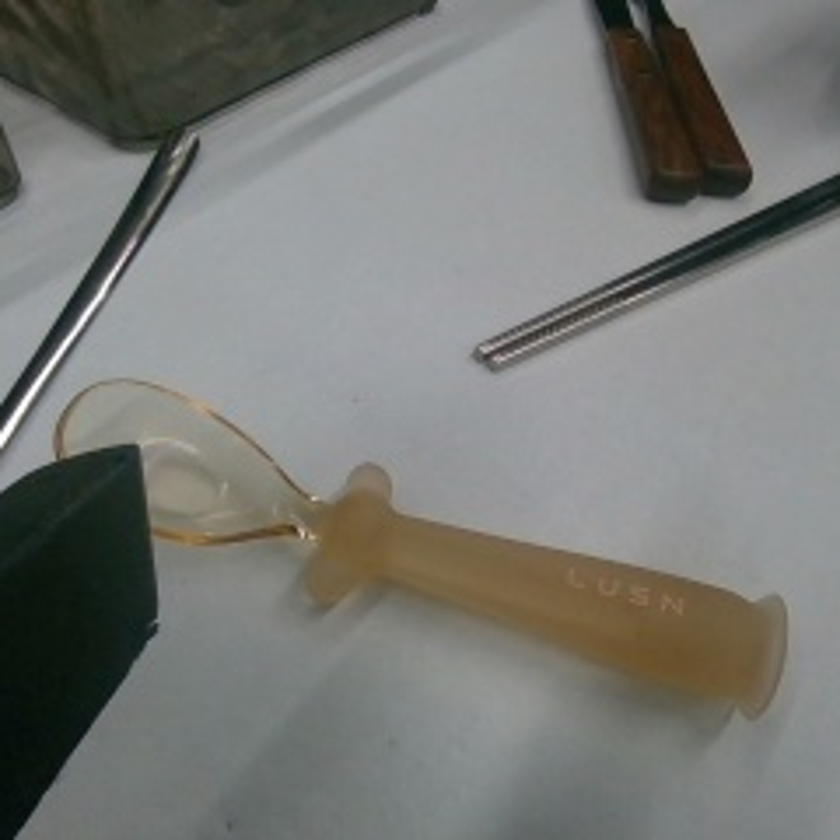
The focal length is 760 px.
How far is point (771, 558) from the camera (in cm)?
15.4
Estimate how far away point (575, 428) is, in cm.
16.9
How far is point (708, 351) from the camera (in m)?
0.19
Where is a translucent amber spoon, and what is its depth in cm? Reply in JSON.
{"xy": [666, 628], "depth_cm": 12.4}
